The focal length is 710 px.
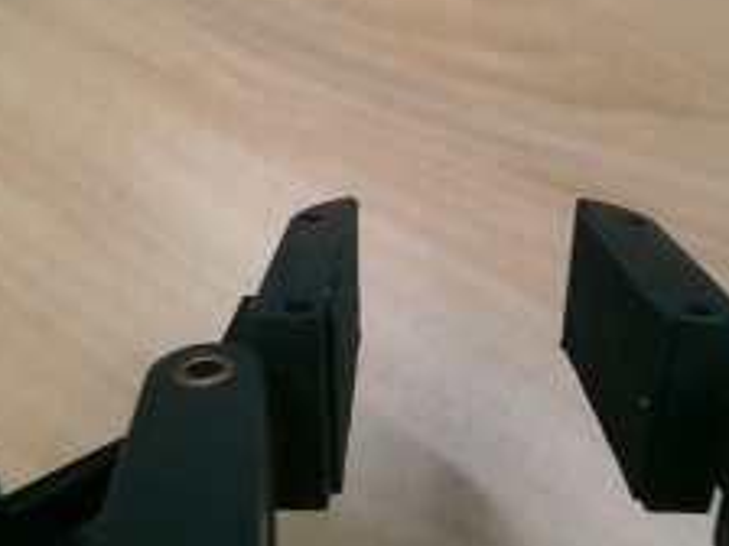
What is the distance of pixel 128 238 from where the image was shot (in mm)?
156

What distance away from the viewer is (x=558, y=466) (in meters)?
0.133

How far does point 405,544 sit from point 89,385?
0.215ft

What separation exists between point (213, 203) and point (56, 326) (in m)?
0.042

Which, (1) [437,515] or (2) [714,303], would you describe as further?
(1) [437,515]

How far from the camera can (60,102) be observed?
17.7 cm

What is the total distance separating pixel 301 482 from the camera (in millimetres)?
79

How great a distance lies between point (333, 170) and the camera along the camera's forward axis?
16.9 centimetres

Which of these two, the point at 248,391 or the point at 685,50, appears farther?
the point at 685,50

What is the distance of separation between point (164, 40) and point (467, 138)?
0.086m

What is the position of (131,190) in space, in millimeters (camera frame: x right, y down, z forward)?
(-52, -19, 163)

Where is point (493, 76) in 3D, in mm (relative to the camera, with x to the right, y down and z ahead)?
(36, -54, 191)

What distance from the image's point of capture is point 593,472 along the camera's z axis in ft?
0.434

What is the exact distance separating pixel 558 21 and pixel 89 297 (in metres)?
0.151

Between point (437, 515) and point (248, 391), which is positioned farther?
point (437, 515)

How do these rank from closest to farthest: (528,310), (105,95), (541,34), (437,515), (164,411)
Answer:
1. (164,411)
2. (437,515)
3. (528,310)
4. (105,95)
5. (541,34)

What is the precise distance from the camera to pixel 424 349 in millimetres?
145

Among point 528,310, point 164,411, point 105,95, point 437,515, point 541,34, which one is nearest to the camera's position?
point 164,411

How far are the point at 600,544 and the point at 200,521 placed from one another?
0.094 meters

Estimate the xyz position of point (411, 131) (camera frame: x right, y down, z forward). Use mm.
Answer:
(12, -36, 178)

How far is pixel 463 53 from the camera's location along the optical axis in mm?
195

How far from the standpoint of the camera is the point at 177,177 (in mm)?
166

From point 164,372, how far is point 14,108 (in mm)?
132
